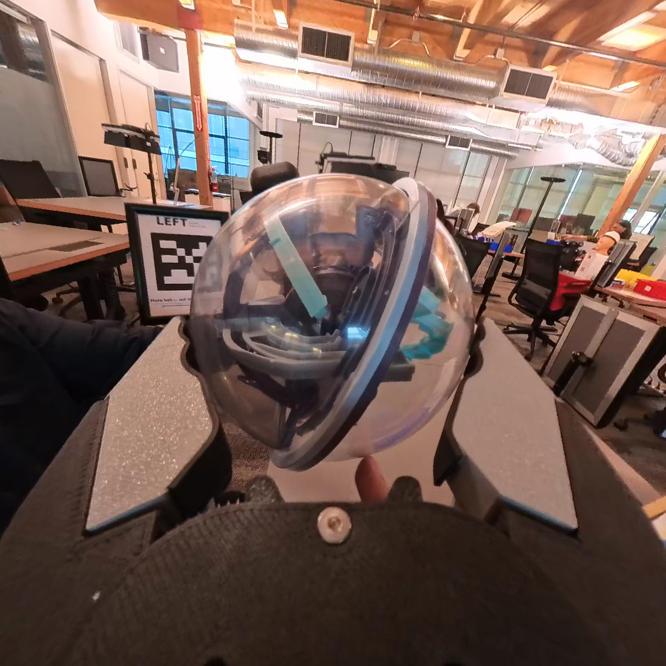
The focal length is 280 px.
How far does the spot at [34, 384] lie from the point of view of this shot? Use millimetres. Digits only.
337

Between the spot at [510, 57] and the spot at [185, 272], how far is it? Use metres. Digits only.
5.977

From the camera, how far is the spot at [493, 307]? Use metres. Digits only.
3.992

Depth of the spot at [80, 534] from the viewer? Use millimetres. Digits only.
52

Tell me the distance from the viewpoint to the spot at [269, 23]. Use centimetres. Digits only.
378.5

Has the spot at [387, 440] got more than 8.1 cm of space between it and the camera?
Yes.

